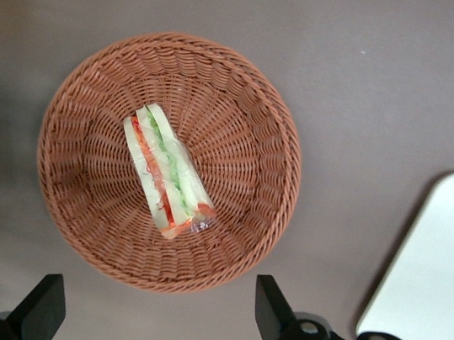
do i go right to grab the basket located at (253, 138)?
A. Yes
B. No
Answer: A. Yes
Relative to the gripper, is the tray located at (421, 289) on the left?
A. Yes
B. No
Answer: B. No
Would the tool's pointing direction hit within 0.05 metres of the sandwich?
A. Yes
B. No
Answer: A. Yes
find the forward offset of the basket from the fingertips along the tool axis
A. 0.039 metres
B. 0.233 metres
C. 0.128 metres
D. 0.071 metres
Answer: B. 0.233 metres
How far vertically does the basket sit from the gripper's forward line, in the gripper's own frame?
A. up 0.058 metres
B. down 0.058 metres
Answer: A. up 0.058 metres
